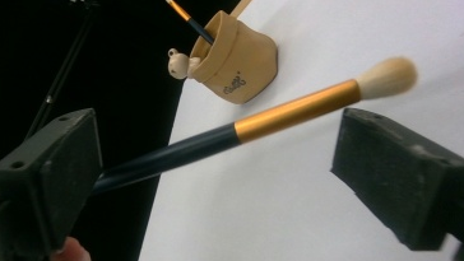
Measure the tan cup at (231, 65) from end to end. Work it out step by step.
Real size ≈ 7.7 cm
Opposite edges: (216, 92), (252, 30)
Apparent size = √((252 - 216)² + (92 - 30)²) = 72 px
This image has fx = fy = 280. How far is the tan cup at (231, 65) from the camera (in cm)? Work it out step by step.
Distance = focal length × real size / apparent size = 280 × 7.7 / 72 = 29.9 cm
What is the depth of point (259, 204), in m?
0.24
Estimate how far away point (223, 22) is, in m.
0.27
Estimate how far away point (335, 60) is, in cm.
21.9
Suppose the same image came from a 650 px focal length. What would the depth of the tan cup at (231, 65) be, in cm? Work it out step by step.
Distance = focal length × real size / apparent size = 650 × 7.7 / 72 = 69.5 cm
